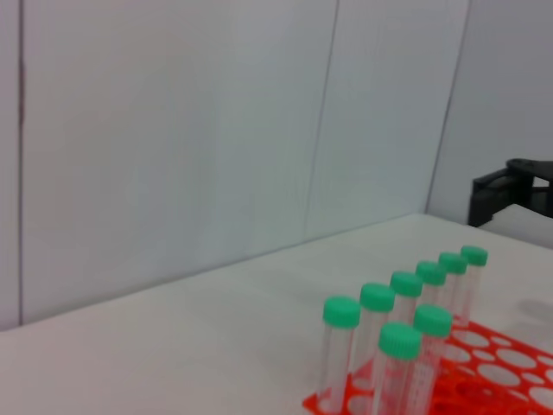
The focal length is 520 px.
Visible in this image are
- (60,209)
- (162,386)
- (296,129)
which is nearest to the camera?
(162,386)

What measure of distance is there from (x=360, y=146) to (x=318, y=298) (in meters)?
0.291

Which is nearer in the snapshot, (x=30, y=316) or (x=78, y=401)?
(x=78, y=401)

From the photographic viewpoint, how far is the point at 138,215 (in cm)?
51.9

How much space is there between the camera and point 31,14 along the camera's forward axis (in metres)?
0.390

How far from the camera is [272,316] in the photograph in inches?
20.62

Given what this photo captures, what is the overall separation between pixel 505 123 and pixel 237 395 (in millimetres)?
726

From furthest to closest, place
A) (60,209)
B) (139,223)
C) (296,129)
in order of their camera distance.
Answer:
(296,129) > (139,223) > (60,209)

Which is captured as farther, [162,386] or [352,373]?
[162,386]

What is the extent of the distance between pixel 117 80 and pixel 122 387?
0.253 m

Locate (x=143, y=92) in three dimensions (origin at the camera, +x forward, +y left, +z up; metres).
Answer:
(0.480, 0.116, 0.107)

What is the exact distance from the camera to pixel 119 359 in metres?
0.422

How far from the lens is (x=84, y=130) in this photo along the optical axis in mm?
450

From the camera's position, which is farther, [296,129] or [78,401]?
[296,129]

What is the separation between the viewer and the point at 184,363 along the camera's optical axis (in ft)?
1.404

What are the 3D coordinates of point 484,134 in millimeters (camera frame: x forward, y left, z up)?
(934, -376, 133)

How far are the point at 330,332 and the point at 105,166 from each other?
27.7cm

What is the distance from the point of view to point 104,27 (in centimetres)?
43.5

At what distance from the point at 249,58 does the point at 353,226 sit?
1.208 ft

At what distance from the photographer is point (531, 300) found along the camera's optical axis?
0.652 m

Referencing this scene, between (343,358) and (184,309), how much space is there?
0.251m

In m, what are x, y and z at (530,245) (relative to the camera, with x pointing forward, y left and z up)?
(0.884, -0.431, -0.060)

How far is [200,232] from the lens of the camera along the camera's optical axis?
0.589 m
